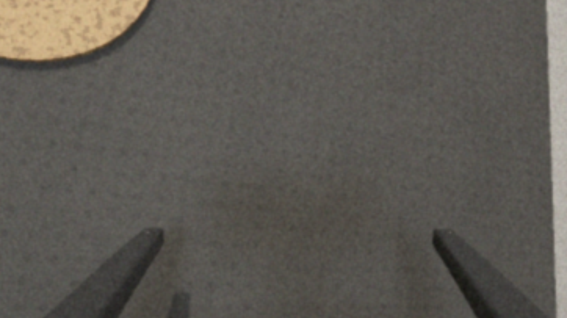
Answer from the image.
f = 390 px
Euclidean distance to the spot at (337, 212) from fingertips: 65 millimetres
